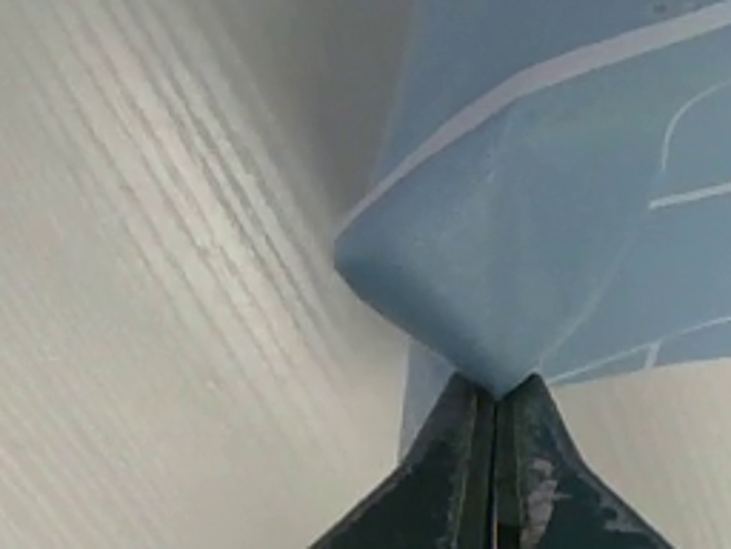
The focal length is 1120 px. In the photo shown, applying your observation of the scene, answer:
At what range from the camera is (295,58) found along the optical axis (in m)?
0.24

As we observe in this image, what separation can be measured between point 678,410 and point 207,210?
0.13 metres

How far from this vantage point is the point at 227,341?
0.26 metres

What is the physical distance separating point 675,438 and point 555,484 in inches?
7.58

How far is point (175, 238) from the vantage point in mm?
252

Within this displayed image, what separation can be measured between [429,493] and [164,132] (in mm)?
160

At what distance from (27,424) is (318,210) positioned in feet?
0.28

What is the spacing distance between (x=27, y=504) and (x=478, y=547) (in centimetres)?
20.9

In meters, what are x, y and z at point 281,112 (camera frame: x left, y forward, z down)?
(0.017, 0.243, -0.035)

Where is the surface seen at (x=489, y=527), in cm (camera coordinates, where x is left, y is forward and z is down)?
(-1.1, 9.4, 2.1)

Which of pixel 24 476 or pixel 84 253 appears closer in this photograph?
pixel 84 253

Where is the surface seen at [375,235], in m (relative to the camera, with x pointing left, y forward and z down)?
(-0.002, 0.155, -0.005)

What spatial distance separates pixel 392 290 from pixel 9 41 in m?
0.12

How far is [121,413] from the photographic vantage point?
0.880 ft

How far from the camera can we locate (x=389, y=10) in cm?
23.5

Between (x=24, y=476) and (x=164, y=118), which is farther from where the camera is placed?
(x=24, y=476)

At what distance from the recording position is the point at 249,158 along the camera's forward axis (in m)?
0.25

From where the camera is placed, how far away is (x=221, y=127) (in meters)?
0.24

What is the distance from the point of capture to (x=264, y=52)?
238mm

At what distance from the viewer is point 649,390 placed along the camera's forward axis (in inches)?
10.81
